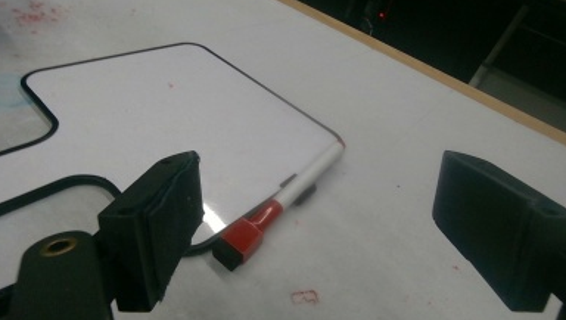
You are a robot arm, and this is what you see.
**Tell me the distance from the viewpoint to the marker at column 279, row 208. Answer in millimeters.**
191 mm

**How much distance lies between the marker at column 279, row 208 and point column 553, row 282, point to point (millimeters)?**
139 mm

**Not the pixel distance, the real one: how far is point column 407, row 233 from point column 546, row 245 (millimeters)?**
145 mm

